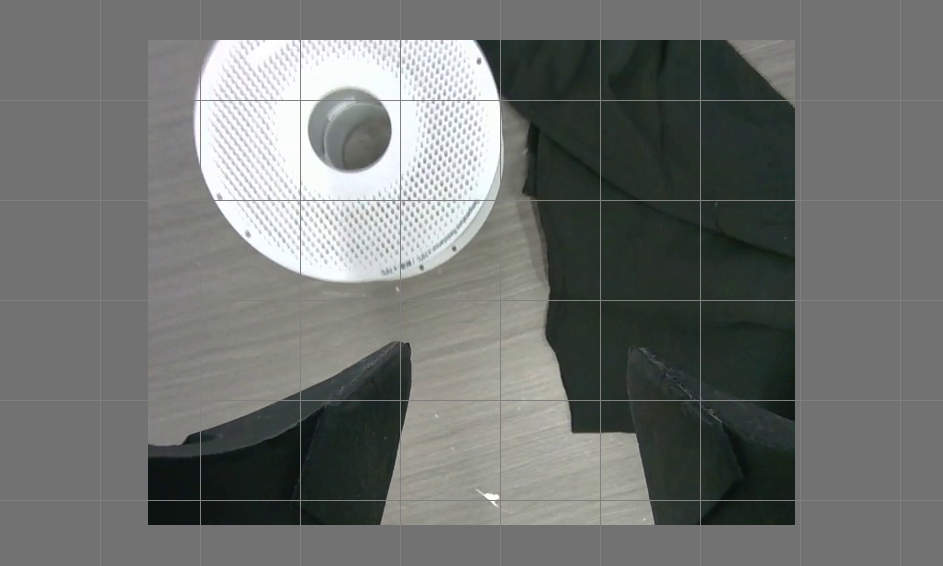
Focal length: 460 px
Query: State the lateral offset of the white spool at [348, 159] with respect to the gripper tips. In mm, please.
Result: left: 137 millimetres
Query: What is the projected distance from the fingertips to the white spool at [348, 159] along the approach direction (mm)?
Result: roughly 236 millimetres
